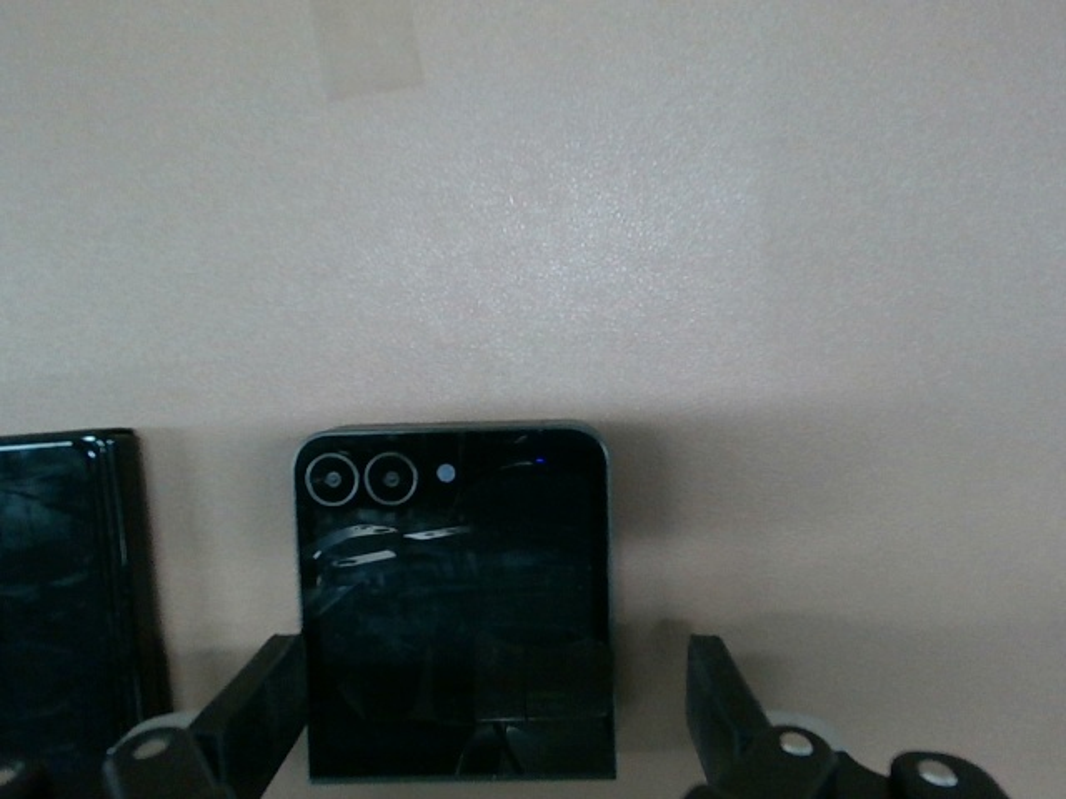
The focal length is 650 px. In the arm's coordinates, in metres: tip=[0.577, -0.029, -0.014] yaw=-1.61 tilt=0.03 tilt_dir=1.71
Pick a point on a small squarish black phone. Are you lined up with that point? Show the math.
Small squarish black phone: at (453, 600)
Where the gripper would land: (497, 650)
Error right in the picture ≈ -0.007 m
Error up in the picture ≈ 0.024 m
Picture right, in the arm's axes = (cos(yaw), sin(yaw)) = (cos(-1.61), sin(-1.61)) = (-0.039, -0.999)
Picture up, in the arm's axes = (-sin(yaw), cos(yaw)) = (0.999, -0.039)
Move = error right × picture right + error up × picture up = -0.007 × (-0.039, -0.999) + 0.024 × (0.999, -0.039) = (0.024, 0.006) m
Goal = tip + move = (0.577, -0.029) + (0.024, 0.006) = (0.601, -0.023) m
Length of the move = √(0.024² + 0.006²) = 0.025 m
Lined up (within 0.02 m)? 0.025 ≥ 0.02, so no
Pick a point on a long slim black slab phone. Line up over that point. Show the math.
Long slim black slab phone: at (69, 583)
Where the gripper would land: (497, 650)
Error right in the picture ≈ -0.099 m
Error up in the picture ≈ 0.024 m
Picture right, in the arm's axes = (cos(yaw), sin(yaw)) = (cos(-1.61), sin(-1.61)) = (-0.039, -0.999)
Picture up, in the arm's axes = (-sin(yaw), cos(yaw)) = (0.999, -0.039)
Move = error right × picture right + error up × picture up = -0.099 × (-0.039, -0.999) + 0.024 × (0.999, -0.039) = (0.028, 0.098) m
Goal = tip + move = (0.577, -0.029) + (0.028, 0.098) = (0.605, 0.069) m
Length of the move = √(0.028² + 0.098²) = 0.102 m
Lined up already (within 0.02 m)? 0.102 ≥ 0.02, so no
